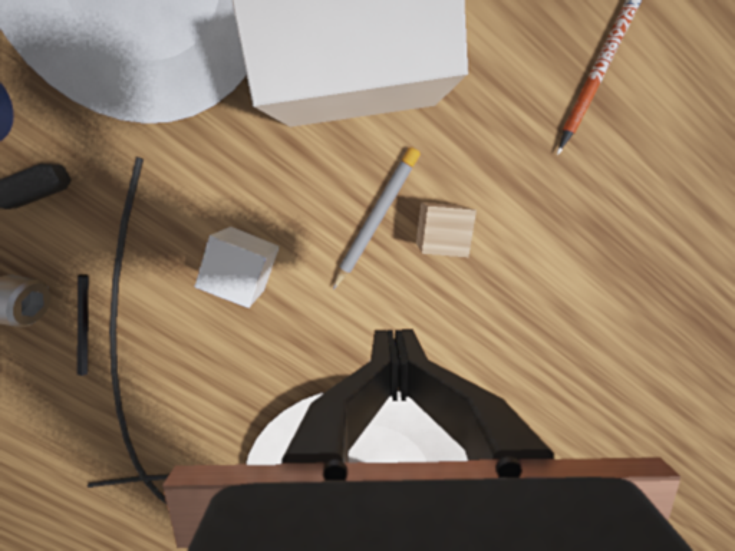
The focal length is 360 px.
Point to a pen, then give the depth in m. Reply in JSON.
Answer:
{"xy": [378, 213], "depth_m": 0.219}

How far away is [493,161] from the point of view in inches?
8.61

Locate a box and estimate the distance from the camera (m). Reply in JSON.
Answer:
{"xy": [349, 55], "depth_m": 0.138}

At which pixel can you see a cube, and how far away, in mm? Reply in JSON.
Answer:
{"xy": [236, 266], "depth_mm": 203}

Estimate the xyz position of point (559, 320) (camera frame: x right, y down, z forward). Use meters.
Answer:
(0.133, 0.031, 0.248)

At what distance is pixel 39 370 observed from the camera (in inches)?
10.23

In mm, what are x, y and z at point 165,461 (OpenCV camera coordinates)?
(-160, 147, 283)

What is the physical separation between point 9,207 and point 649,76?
0.385 m

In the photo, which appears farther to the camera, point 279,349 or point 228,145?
point 279,349

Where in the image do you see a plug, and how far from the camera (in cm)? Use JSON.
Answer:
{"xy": [32, 185], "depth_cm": 20.9}

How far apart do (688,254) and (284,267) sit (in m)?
0.266

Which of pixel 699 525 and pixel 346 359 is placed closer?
pixel 346 359

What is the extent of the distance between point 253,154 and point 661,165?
0.819ft

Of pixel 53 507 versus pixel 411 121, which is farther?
pixel 53 507

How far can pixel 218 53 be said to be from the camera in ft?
0.632

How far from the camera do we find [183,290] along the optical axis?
0.242m

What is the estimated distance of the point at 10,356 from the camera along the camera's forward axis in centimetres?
25.7

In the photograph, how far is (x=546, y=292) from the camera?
0.795ft

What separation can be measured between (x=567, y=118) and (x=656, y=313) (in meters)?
0.149

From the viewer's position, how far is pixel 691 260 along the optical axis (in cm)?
23.6

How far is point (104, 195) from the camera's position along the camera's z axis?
0.737ft
